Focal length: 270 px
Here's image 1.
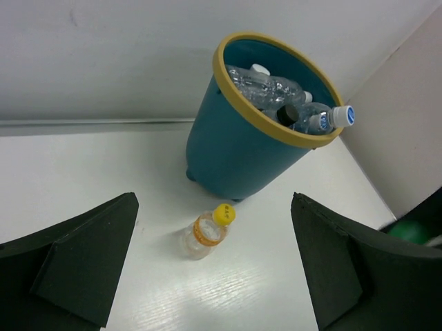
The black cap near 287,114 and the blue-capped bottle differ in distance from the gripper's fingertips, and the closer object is the black cap.
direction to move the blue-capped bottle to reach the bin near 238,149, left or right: left
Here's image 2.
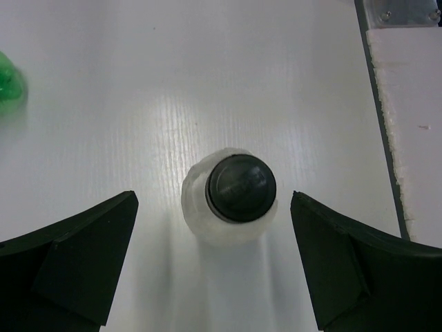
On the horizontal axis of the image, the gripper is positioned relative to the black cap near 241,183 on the left.
